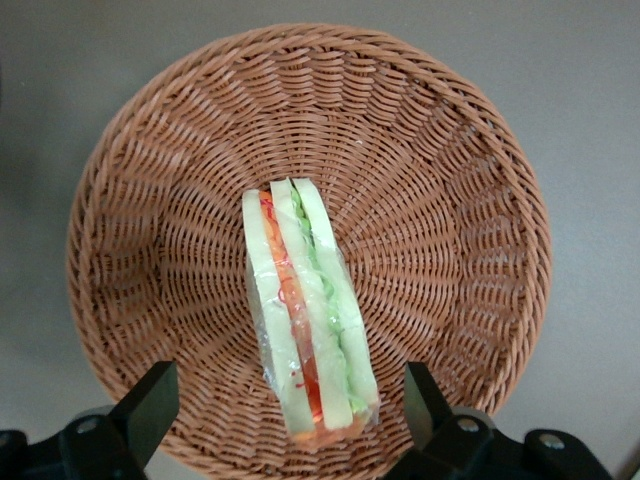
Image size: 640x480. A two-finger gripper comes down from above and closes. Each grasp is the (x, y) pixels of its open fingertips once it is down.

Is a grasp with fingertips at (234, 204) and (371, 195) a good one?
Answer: No

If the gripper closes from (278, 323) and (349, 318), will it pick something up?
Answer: No

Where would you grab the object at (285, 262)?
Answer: [[233, 331], [395, 310]]

